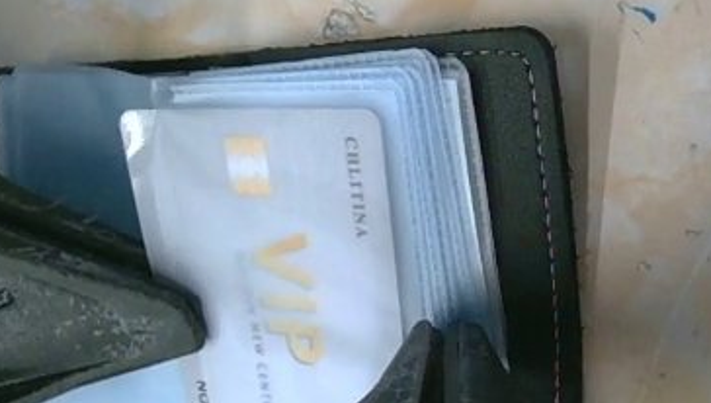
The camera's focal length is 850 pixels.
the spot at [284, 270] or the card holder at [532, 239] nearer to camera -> Going with the card holder at [532, 239].
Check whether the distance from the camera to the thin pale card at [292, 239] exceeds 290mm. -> nope
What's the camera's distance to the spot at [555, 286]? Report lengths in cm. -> I'd say 13.9cm.
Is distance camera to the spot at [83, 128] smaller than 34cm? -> yep
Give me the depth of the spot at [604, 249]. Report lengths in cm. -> The spot at [604, 249] sits about 13.7cm away.
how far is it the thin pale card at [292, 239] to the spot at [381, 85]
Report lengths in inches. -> Somewhere around 1.4in.
